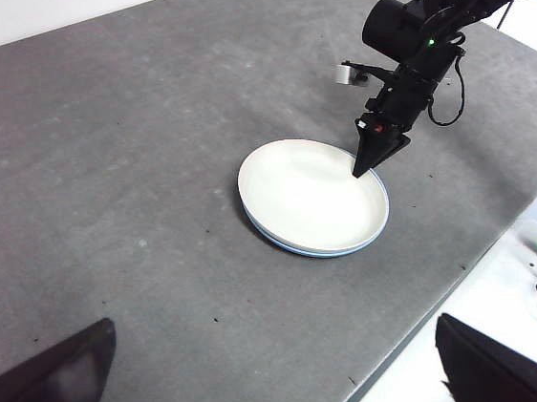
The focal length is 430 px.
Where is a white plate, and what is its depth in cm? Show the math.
Location: (303, 199)
Edge pixels: (241, 197), (386, 197)
Span in pixels = 386 - 241 = 145 px
True span ≈ 19.4 cm
Depth = focal length · true span / span in pixels = 430 · 19.4 / 145 = 57.5 cm
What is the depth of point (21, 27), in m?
0.748
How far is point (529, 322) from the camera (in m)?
0.518
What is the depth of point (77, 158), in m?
0.600
